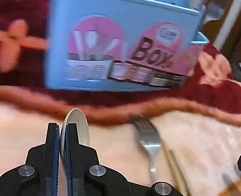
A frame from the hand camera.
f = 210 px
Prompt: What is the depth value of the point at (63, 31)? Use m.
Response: 0.164 meters

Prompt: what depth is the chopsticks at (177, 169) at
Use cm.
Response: 18.6 centimeters

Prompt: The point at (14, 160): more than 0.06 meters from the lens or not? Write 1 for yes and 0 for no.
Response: 1

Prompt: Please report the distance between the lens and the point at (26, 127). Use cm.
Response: 16.1 centimeters

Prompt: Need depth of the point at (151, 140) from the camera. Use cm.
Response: 18.9 centimeters

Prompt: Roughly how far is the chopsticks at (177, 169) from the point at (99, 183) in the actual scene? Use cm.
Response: 13.3 centimeters

